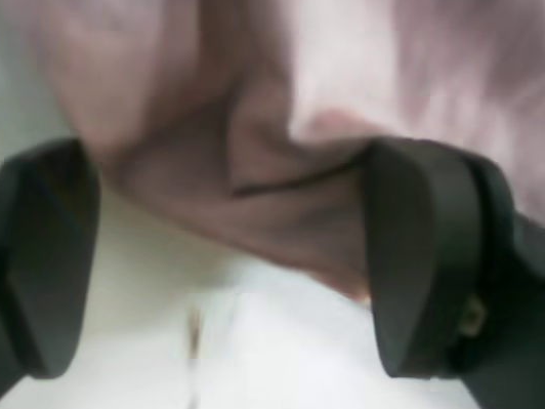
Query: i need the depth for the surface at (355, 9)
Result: About 11.1 centimeters
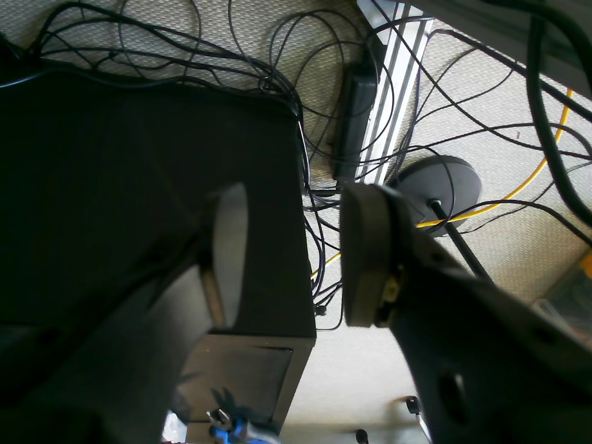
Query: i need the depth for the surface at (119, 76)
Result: About 55.3 centimeters
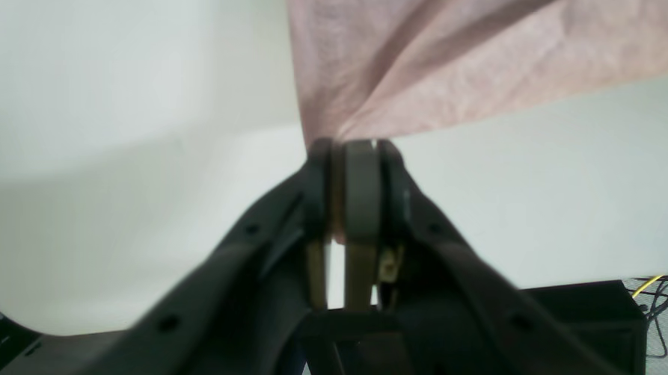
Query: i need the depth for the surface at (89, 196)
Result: About 23.0 centimeters
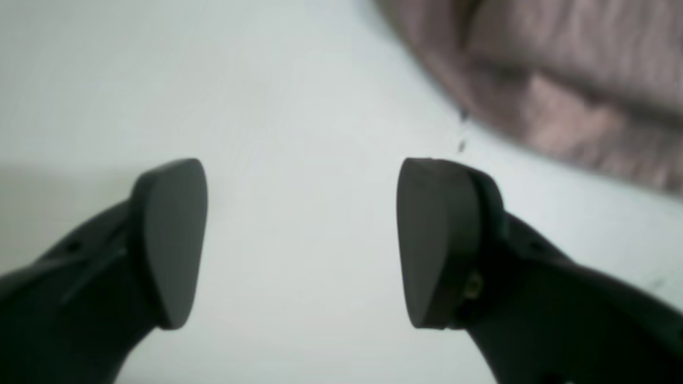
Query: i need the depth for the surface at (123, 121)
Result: About 17.4 centimeters
